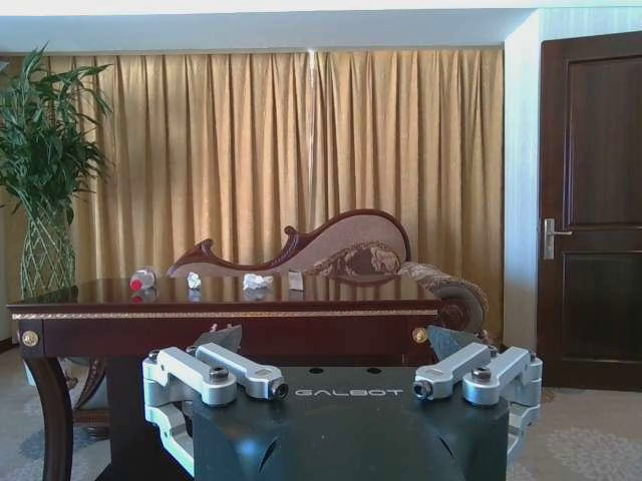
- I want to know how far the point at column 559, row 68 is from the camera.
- 222.8 centimeters
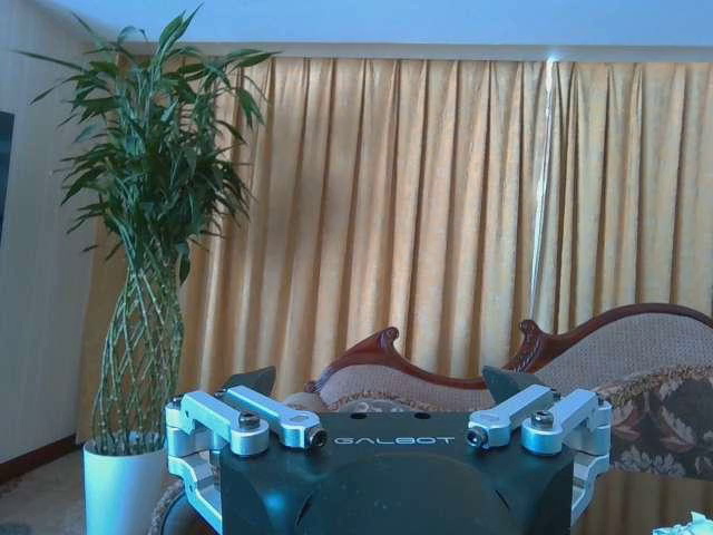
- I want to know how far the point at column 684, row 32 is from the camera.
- 195.6 centimeters
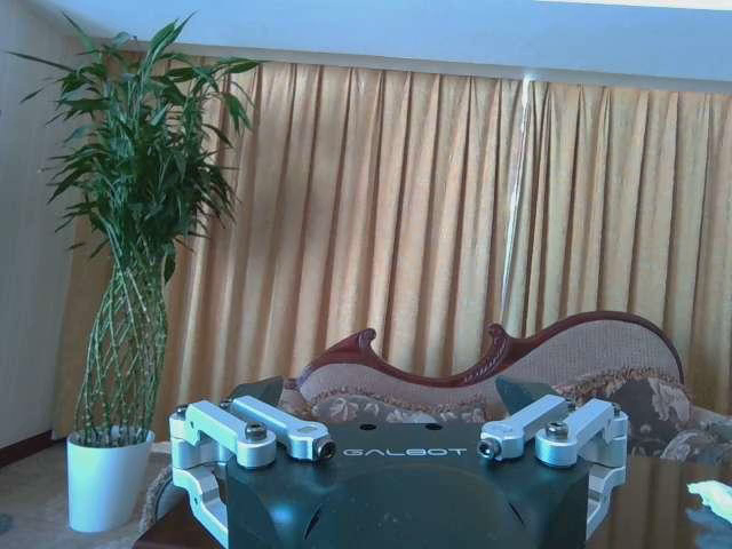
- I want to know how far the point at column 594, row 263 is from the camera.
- 249.9 centimeters
